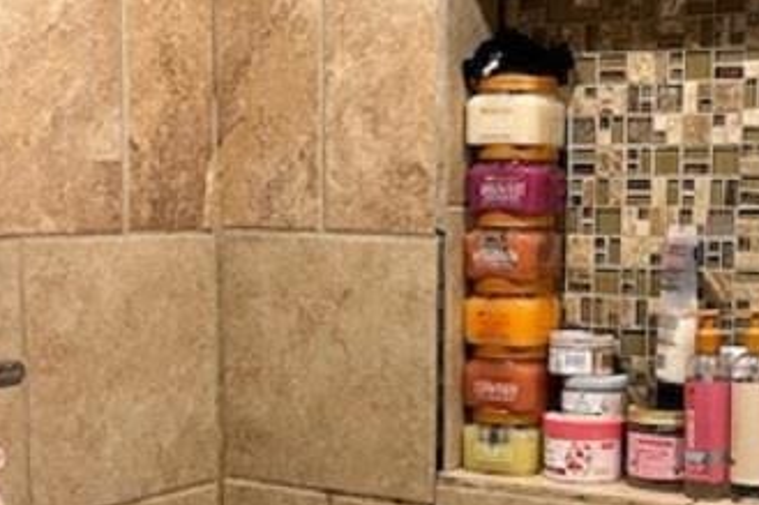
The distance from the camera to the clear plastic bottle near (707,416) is 2.0 m.
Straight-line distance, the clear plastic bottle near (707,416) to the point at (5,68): 0.8 m.
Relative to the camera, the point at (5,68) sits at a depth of 2.0 m.
